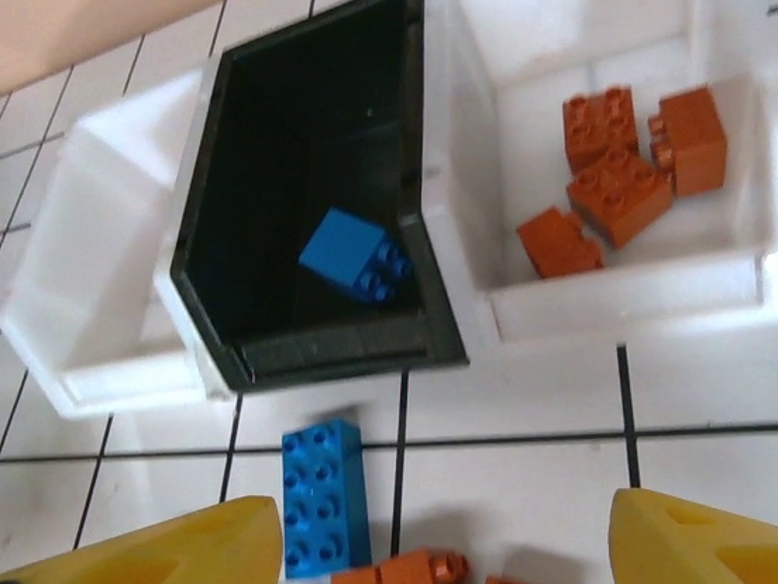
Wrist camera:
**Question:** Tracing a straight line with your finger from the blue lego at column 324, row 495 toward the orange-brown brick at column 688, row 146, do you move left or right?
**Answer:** Right

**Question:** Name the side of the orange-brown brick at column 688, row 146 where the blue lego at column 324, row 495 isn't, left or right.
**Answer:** Right

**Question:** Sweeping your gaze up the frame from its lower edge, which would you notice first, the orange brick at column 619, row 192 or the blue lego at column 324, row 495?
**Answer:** The blue lego

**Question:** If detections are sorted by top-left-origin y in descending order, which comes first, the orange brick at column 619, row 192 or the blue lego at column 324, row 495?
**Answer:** The blue lego

